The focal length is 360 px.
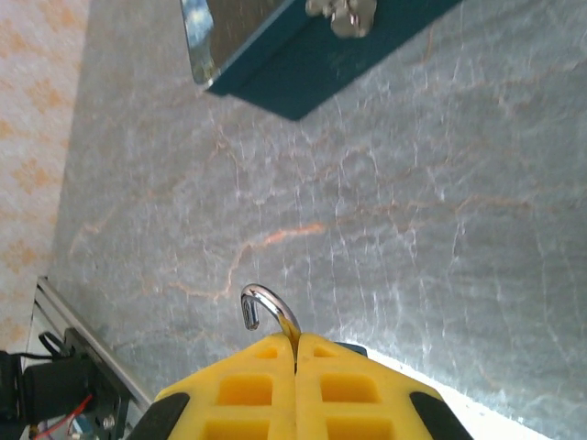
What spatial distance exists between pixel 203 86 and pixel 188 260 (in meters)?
0.175

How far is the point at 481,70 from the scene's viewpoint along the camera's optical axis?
0.168 m

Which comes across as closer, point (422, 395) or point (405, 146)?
point (422, 395)

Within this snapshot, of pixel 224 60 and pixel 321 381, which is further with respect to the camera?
pixel 224 60

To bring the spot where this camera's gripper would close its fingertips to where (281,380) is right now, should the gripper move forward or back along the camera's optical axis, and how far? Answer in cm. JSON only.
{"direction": "back", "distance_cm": 2.4}

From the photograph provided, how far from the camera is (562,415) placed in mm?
137

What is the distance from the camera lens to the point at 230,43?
0.586 feet

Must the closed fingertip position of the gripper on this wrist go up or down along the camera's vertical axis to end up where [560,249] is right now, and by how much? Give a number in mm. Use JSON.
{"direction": "up", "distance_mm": 22}

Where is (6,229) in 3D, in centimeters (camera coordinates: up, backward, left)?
(-2.2, -60.8, 49.7)

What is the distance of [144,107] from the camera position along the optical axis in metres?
0.415

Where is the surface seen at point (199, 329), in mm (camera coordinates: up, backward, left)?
(-95, -301, 82)

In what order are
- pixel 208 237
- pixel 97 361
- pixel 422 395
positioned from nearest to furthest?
1. pixel 422 395
2. pixel 208 237
3. pixel 97 361

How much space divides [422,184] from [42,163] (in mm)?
686

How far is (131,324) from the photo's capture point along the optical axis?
1.265 feet

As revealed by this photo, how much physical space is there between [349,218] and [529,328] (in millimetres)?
102

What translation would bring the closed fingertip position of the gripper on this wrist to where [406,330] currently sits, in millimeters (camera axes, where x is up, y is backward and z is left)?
(-22, -88, -55)

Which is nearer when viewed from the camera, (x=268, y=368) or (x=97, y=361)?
(x=268, y=368)

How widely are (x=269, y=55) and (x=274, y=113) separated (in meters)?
0.053

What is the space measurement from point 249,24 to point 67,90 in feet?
2.064

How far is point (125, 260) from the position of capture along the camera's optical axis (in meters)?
0.411

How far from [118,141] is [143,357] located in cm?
26.7

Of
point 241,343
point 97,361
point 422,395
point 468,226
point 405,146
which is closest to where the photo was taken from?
point 422,395

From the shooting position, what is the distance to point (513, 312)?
0.151m

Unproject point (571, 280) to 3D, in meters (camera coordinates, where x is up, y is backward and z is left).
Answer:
(-0.025, -0.138, -0.107)

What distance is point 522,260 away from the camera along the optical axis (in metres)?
0.150

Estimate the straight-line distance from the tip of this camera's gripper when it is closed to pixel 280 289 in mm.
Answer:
150

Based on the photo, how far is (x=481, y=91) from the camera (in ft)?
0.550
